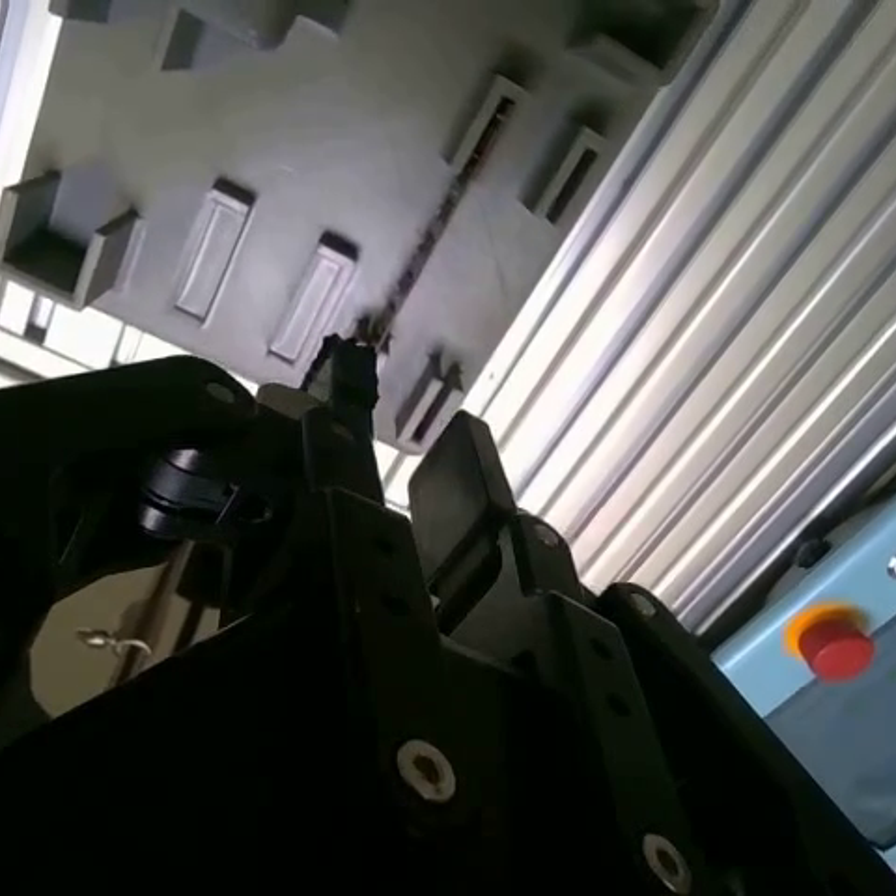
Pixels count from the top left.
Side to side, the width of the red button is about 2.8 cm.
